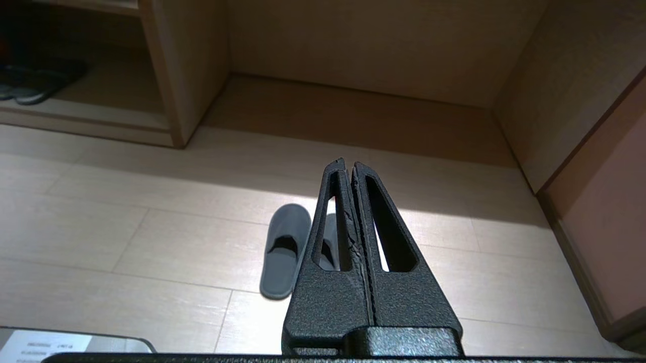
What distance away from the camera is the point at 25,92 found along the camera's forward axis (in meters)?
1.018

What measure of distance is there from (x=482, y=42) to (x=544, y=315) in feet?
3.191

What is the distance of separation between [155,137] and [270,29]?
61.3 centimetres

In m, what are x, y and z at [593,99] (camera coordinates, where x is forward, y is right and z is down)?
(0.884, 0.733, -0.224)

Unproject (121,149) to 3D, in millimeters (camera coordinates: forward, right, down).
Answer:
(1029, -644, -100)

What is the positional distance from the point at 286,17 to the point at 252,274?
0.965m

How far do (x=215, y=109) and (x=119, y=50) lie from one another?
493 mm

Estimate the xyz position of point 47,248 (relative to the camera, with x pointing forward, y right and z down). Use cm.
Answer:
(77.4, -66.6, 16.1)

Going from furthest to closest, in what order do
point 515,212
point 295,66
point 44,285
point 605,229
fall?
point 295,66 → point 515,212 → point 605,229 → point 44,285

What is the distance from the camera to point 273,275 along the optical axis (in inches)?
30.66

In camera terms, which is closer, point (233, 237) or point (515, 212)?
point (233, 237)

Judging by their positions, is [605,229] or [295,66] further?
[295,66]

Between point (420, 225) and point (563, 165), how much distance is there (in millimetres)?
472

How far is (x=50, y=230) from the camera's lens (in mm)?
807

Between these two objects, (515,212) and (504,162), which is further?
(504,162)

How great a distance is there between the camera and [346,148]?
1.153 metres

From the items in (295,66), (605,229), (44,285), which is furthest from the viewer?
(295,66)

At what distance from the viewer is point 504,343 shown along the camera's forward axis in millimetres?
733

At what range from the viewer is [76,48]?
1271 mm

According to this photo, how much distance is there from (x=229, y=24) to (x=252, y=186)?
72.2 centimetres

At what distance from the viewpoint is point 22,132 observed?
1034mm

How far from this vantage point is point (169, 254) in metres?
0.801

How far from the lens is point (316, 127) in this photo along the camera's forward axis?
1213 millimetres
